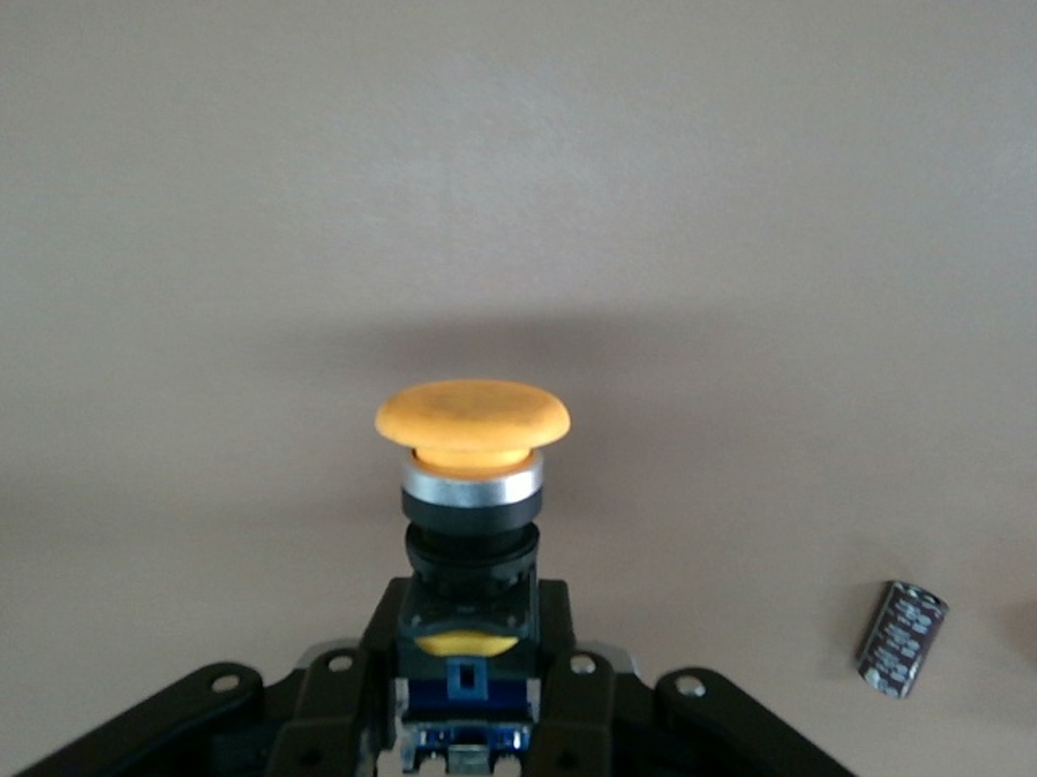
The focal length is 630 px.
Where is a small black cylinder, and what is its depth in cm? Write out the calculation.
Position in the image: (901, 640)
Edges: (875, 688), (920, 588)
Size in the image = √((920 − 875)² + (688 − 588)²) = 110 px
Actual size ≈ 6.5 cm
Depth = focal length × actual size / size in the image = 630 × 6.5 / 110 = 37.2 cm
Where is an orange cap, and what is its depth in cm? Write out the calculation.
Position in the image: (472, 418)
Edges: (375, 424), (569, 424)
Size in the image = 569 − 375 = 194 px
Actual size ≈ 4.4 cm
Depth = focal length × actual size / size in the image = 630 × 4.4 / 194 = 14.3 cm
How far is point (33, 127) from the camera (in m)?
0.31
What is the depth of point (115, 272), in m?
0.33
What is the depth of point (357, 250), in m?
0.33
